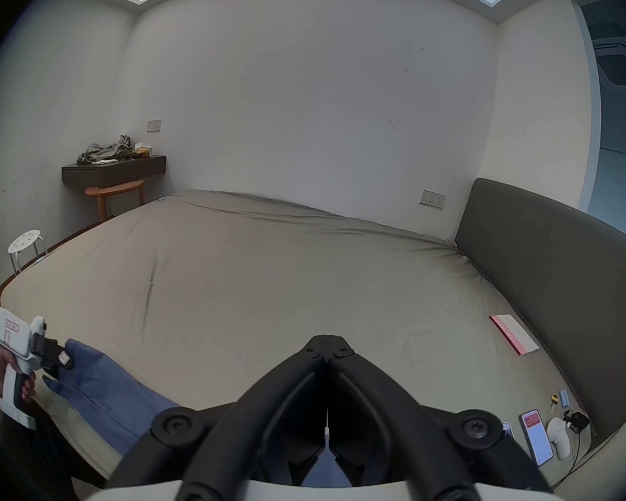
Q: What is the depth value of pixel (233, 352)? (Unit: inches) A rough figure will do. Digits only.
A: 16
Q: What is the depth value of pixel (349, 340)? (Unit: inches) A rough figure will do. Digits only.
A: 19
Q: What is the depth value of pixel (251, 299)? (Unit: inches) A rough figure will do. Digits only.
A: 22
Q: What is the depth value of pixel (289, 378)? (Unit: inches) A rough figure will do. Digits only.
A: 3
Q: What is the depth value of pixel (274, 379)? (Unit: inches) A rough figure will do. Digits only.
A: 3
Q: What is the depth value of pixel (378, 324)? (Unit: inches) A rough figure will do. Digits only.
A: 22
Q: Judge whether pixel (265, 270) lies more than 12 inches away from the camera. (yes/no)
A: Yes.
